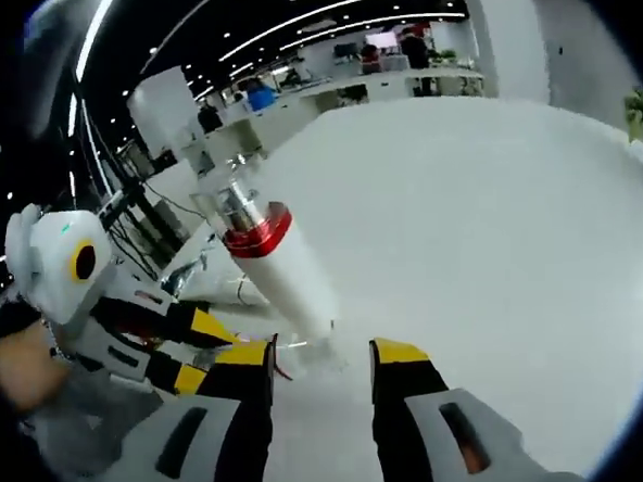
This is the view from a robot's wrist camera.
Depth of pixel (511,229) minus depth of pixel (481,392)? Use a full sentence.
Measured from the camera, pixel (511,229) sits behind pixel (481,392) by 92 mm.
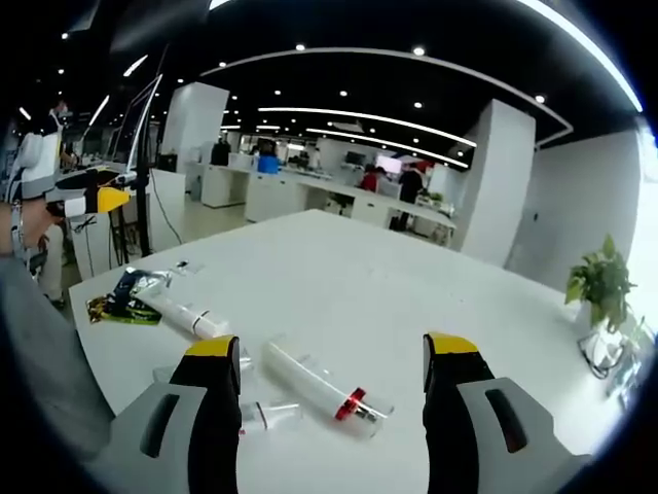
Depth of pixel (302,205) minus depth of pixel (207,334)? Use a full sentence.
Measured from the camera, pixel (302,205) sits behind pixel (207,334) by 2704 mm.
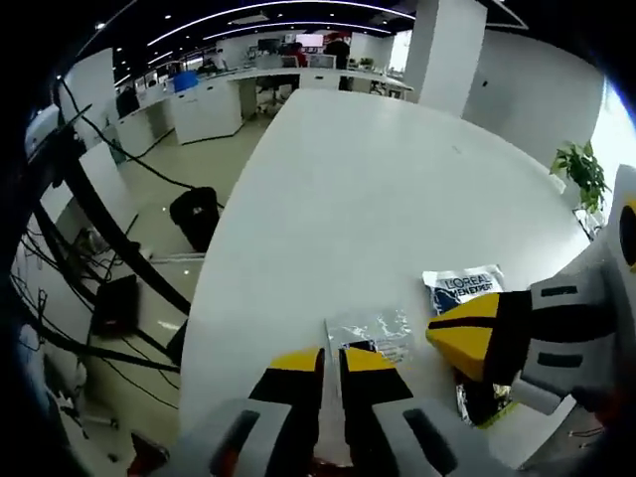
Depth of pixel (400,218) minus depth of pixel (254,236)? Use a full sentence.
Measured from the camera, pixel (400,218) sits behind pixel (254,236) by 30 mm.
